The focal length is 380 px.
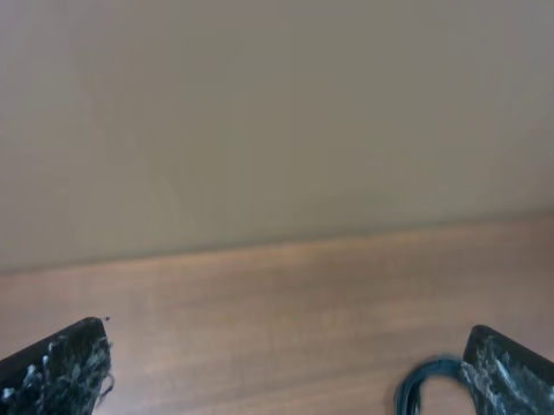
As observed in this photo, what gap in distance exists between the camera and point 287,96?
46.7 centimetres

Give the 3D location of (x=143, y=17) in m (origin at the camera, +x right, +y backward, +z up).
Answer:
(-0.138, -0.392, 0.197)

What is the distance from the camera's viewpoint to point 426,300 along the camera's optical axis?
526mm

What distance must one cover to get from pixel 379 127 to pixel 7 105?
45.5cm

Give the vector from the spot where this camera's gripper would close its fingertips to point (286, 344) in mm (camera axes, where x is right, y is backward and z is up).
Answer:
(10, -388, -143)

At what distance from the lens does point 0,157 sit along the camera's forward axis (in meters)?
0.475

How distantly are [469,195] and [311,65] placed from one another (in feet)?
1.187

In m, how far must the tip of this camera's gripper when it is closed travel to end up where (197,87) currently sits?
0.405

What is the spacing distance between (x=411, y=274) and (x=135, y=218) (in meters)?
0.424

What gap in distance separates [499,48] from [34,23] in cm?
53.1

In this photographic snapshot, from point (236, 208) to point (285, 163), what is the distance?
107mm

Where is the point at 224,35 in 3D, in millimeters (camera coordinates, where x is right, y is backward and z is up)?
(-57, -412, 189)

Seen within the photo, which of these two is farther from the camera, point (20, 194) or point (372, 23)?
point (20, 194)

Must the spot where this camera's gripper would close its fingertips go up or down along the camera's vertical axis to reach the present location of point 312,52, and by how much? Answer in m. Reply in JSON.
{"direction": "up", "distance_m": 0.215}

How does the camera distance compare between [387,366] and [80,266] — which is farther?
[80,266]

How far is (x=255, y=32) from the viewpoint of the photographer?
0.414m

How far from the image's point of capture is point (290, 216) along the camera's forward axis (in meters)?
0.598

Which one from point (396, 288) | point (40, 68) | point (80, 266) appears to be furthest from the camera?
point (80, 266)

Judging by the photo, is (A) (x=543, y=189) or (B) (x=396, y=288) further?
(A) (x=543, y=189)

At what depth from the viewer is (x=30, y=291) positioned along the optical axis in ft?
1.856

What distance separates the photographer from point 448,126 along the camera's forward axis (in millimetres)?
522

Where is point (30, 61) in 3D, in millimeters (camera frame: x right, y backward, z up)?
(-264, -407, 156)

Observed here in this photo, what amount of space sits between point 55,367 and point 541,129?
664 mm

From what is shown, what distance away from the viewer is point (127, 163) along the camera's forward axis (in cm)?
50.2

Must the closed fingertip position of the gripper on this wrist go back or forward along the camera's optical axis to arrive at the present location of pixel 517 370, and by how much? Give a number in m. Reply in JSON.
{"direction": "back", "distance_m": 0.023}

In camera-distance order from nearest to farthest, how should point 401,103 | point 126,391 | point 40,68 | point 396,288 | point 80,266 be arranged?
point 40,68 < point 126,391 < point 401,103 < point 396,288 < point 80,266

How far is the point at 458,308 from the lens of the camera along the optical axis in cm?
51.2
